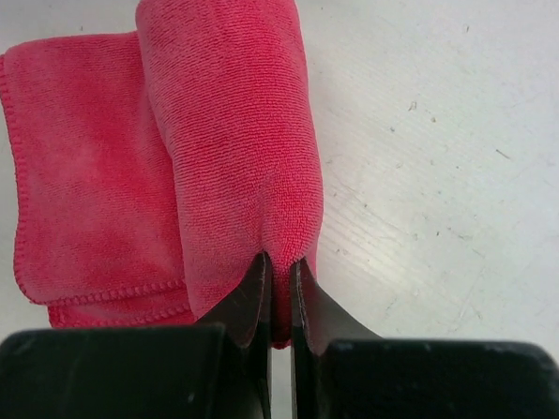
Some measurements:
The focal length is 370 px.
Can you tell me whether point <388, 79> or point <71, 178> is closer to the camera? point <71, 178>
Distance, point <247, 225> to point <388, 79> (cm)? 14.2 cm
How far does point <71, 178> sit from point <547, 207> (cm)? 26.8 cm
